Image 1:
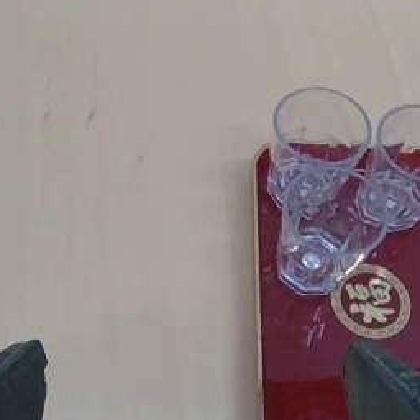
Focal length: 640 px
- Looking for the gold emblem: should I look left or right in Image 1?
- right
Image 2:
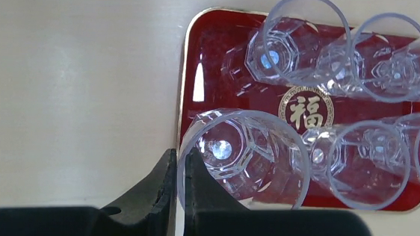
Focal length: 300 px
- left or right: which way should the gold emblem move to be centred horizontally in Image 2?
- left
